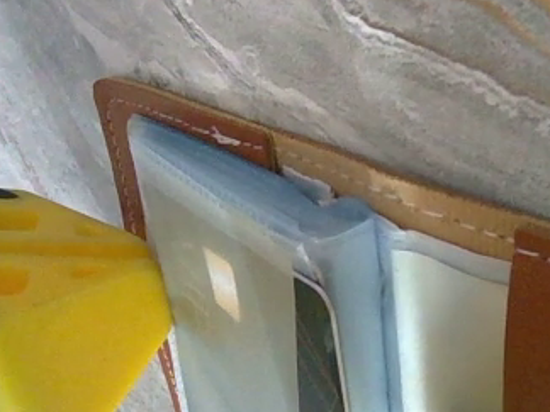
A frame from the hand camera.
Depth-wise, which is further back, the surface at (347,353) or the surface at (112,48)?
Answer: The surface at (112,48)
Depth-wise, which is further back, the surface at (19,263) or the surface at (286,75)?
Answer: The surface at (19,263)
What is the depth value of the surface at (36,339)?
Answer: About 10.9 cm
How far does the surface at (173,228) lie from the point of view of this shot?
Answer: About 11.7 cm
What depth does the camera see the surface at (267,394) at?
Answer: About 10.6 cm
